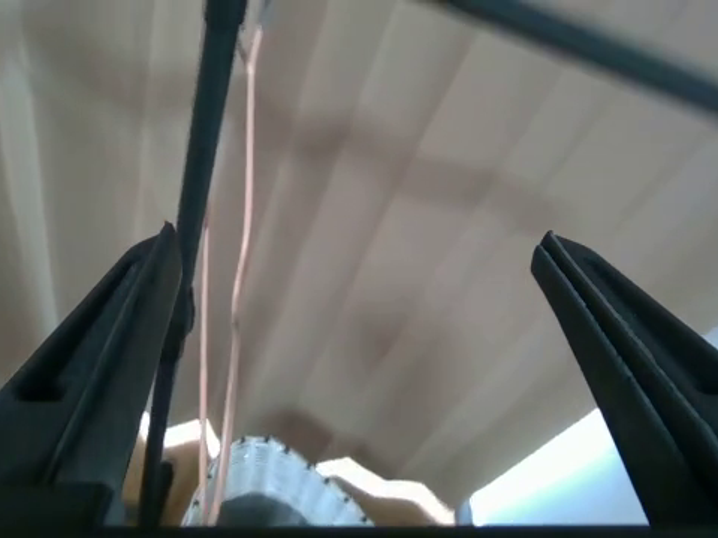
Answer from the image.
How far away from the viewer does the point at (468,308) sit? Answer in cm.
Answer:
91.5 centimetres
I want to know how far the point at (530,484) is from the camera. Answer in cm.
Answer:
100.2 centimetres
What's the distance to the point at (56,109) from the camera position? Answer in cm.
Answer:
57.4 centimetres
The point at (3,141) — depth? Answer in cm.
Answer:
59.3 centimetres
